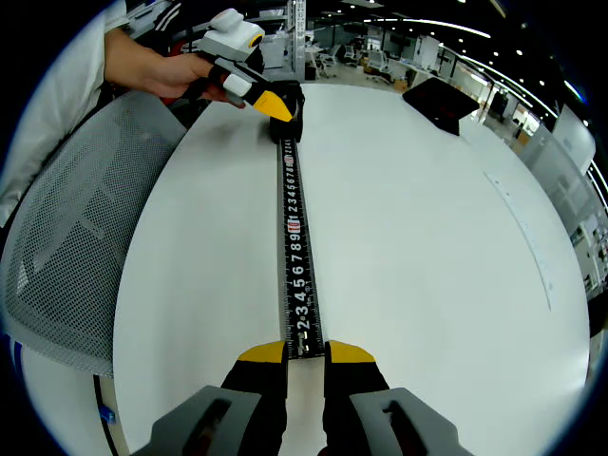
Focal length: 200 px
Say how much deeper the point at 377,138 sits than the point at 338,222. Answer in cm. No need to be exact.
=> 9 centimeters.
Which is closer to where the photo was taken from, the point at 294,193 or the point at 182,356?
=> The point at 182,356.
From the camera, how far is the point at 307,364? Answer in cm. No need to be exact.
=> 12 centimeters.
What's the spatial distance between the point at 377,138 and the point at 427,327? Answer in cm. No need to be exact.
=> 28 centimeters.
